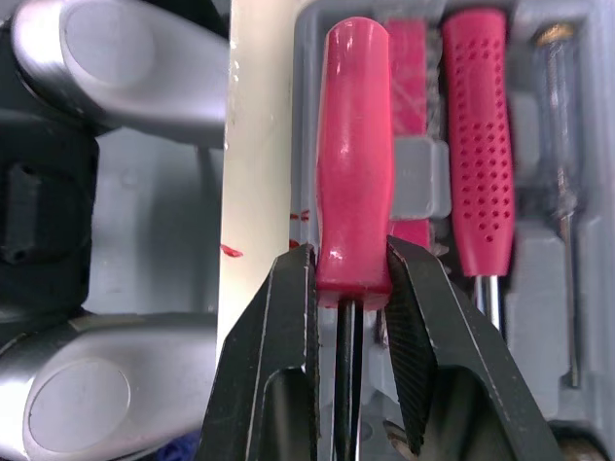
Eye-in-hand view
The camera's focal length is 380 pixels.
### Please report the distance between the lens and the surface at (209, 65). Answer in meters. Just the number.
0.286

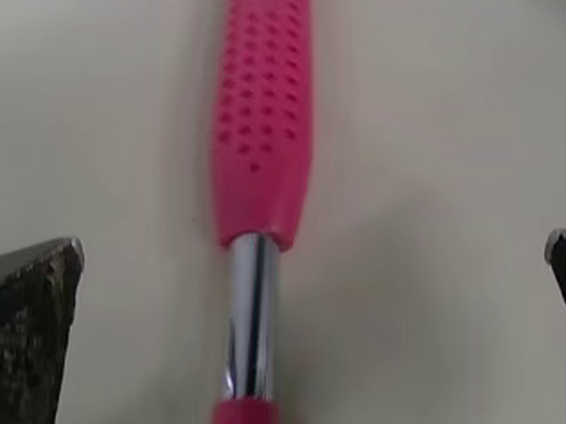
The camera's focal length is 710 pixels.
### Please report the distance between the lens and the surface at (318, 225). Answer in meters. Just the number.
0.148

